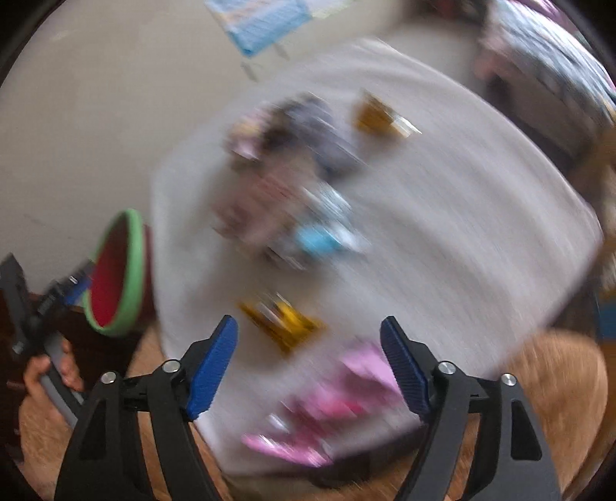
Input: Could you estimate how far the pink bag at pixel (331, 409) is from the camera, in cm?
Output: Somewhere near 17.7 cm.
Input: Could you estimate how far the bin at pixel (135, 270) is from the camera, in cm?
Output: Somewhere near 29.0 cm.
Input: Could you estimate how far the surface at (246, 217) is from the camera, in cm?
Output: Somewhere near 20.1 cm.
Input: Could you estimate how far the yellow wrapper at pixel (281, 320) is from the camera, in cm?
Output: Somewhere near 18.6 cm.
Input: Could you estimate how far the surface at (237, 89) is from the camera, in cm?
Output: Somewhere near 63.7 cm.
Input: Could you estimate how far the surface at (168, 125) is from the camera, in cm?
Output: Somewhere near 53.5 cm.
